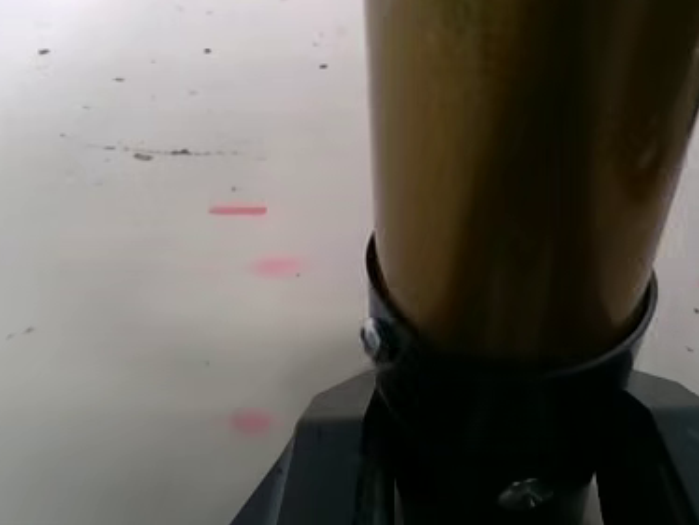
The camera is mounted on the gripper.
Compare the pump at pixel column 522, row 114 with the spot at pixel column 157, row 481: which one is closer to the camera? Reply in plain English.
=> The nearer to the camera, of the pump at pixel column 522, row 114 and the spot at pixel column 157, row 481, is the pump at pixel column 522, row 114.
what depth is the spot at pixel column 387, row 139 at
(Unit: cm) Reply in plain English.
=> The distance between the lens and the spot at pixel column 387, row 139 is 6.3 centimetres.
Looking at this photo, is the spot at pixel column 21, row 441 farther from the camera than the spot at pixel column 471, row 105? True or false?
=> True.
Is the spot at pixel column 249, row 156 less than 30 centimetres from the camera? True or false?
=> True.
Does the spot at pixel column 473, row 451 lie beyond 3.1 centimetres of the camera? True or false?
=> True.
